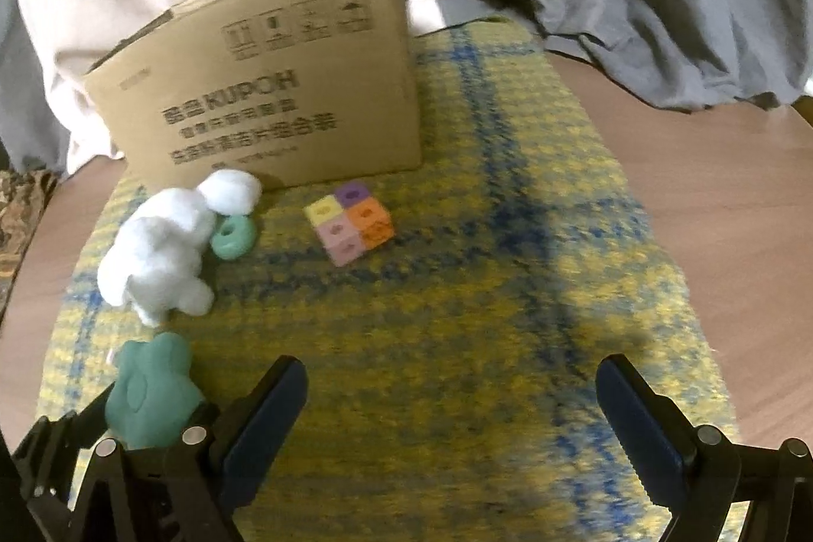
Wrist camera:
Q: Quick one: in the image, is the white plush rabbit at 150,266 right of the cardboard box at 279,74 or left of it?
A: left
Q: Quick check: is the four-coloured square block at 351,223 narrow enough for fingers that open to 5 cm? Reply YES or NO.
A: YES
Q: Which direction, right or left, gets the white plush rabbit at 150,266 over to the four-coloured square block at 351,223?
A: right
